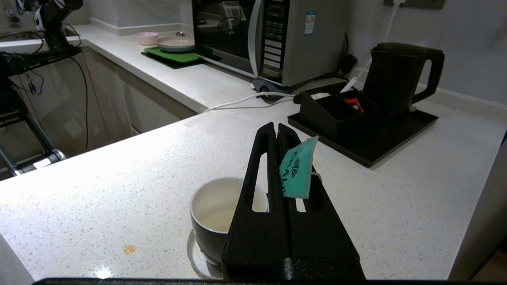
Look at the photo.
width across the black kettle at (398, 58) - 7.4 inches
depth order the cup at (214, 202) vs the black tray at (366, 143) - farther - The black tray
camera range to the silver microwave at (271, 38) - 30.0 inches
